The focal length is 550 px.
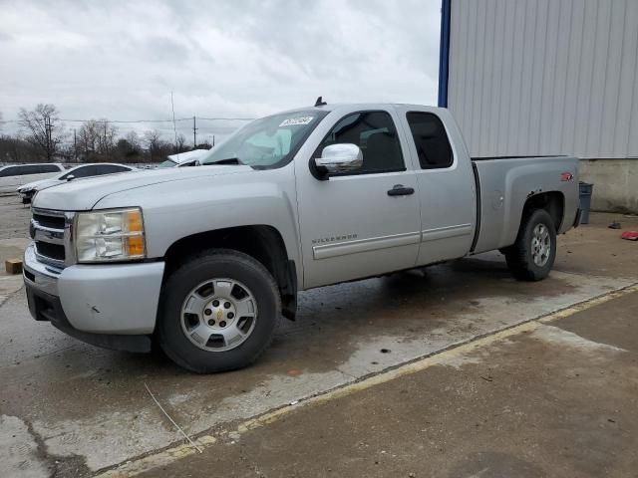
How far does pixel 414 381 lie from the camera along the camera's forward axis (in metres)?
3.57

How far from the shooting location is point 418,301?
223 inches

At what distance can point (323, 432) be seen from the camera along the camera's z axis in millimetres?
2955

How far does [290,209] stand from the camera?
393 centimetres

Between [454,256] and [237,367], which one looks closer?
[237,367]

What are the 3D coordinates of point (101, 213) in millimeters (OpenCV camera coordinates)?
(-1300, -152, 3287)

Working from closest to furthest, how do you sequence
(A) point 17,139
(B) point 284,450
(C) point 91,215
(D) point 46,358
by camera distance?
(B) point 284,450 → (C) point 91,215 → (D) point 46,358 → (A) point 17,139

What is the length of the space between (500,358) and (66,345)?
135 inches

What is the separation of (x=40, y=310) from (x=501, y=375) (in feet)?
10.2

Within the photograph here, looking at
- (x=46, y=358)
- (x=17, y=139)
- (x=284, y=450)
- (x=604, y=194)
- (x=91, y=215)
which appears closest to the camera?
(x=284, y=450)

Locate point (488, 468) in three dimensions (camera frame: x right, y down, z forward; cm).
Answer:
(80, 108, 260)

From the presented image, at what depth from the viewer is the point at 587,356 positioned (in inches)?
157

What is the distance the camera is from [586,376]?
11.9 ft

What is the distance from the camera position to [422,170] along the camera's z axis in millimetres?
4812

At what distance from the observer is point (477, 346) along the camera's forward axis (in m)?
4.23

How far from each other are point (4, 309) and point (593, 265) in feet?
23.5

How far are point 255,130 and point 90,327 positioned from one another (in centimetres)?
228

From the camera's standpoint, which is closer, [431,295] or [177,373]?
[177,373]

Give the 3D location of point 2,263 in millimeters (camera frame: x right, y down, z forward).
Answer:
(-5019, 387, 8734)

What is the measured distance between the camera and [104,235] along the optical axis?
10.8 ft

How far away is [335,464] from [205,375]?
1362 mm

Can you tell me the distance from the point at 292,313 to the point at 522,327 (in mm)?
2014
